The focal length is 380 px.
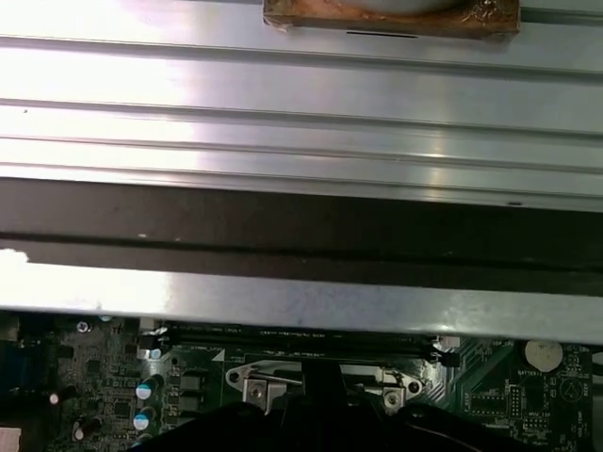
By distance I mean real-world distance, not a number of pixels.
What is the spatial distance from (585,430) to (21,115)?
0.370m

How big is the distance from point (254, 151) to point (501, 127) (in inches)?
6.16

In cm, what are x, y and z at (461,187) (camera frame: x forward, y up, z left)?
(23.4, 2.6, -10.1)

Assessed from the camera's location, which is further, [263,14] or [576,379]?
[263,14]

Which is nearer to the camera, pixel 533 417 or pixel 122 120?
pixel 533 417

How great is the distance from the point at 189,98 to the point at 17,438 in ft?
0.643

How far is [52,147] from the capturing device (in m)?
0.229

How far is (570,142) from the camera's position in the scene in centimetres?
23.6

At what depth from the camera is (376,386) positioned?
0.630 feet

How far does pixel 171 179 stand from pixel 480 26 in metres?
0.213

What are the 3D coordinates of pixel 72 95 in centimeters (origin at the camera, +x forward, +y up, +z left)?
(23.0, 8.4, 14.2)

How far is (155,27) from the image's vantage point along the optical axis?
0.232 m

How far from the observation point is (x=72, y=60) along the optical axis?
9.13 inches

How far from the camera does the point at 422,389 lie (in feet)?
0.642

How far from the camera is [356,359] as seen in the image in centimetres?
19.6

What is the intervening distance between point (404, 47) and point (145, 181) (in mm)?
183

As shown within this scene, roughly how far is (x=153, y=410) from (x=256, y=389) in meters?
0.056

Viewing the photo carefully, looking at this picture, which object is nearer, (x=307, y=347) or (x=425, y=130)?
(x=307, y=347)

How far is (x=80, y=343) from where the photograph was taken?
0.645 ft

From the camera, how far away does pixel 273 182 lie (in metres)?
0.233

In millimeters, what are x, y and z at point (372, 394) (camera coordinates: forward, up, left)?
(191, -84, -37)
